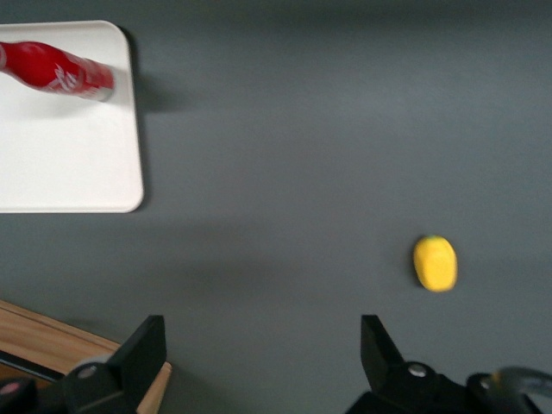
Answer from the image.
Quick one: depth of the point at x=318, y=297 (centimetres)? 51.5
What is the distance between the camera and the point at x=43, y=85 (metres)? 0.361
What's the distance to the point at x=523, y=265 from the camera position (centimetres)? 48.9
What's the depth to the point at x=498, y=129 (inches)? 17.9
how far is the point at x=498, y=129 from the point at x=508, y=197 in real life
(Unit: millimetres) 99
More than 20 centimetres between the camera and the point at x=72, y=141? Yes.
